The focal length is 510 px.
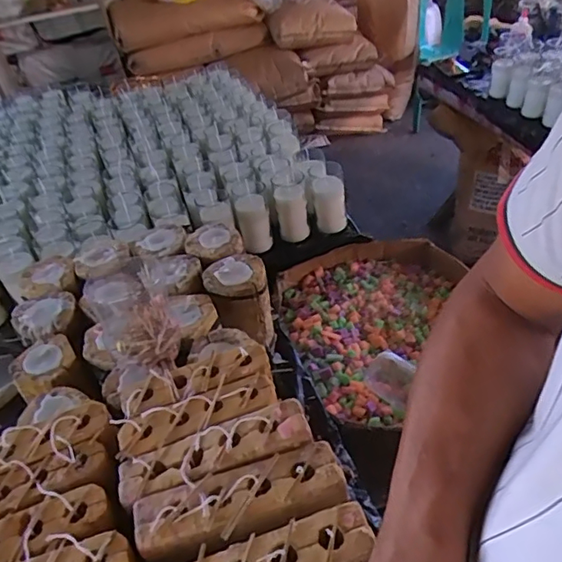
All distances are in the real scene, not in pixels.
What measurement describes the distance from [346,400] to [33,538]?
1.645 feet

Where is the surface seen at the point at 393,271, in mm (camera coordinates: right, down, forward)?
(232, -20, 1048)

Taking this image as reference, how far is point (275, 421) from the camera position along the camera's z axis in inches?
19.12

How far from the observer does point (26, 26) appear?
219.5cm

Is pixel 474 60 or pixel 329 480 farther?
pixel 474 60

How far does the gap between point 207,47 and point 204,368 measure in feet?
8.27

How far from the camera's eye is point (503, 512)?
0.29 metres

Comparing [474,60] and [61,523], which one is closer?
[61,523]

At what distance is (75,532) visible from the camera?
1.429 feet

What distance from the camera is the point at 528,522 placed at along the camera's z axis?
27.2cm

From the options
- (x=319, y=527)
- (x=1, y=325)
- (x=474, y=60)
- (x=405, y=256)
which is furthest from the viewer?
(x=474, y=60)

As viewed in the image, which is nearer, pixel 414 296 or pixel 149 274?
pixel 149 274

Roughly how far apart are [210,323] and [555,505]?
1.607 ft

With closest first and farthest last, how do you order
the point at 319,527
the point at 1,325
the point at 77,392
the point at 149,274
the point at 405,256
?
the point at 319,527
the point at 77,392
the point at 149,274
the point at 1,325
the point at 405,256

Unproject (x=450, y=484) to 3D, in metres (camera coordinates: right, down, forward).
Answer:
(0.111, 0.133, 0.332)

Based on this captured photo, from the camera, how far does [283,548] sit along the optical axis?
400 mm

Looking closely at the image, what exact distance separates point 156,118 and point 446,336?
112.5cm

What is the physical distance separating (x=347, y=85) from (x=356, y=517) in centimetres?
264.1

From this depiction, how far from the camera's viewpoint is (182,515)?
42.8cm

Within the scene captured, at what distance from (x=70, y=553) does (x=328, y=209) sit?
2.501 feet

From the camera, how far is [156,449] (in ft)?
1.60

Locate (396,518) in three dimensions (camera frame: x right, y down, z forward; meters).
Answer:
(0.076, 0.157, 0.335)

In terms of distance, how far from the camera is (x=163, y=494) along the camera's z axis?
448 mm
